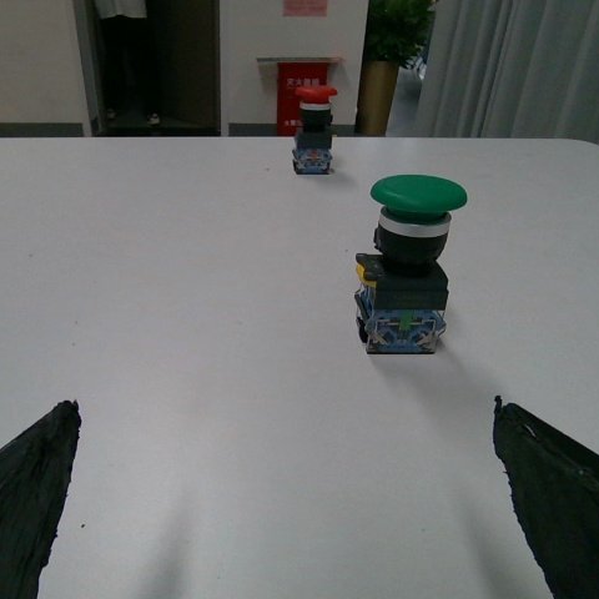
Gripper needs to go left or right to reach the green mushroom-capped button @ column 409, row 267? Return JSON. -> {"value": "right"}
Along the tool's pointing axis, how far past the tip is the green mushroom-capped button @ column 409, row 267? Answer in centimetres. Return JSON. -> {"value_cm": 12.3}
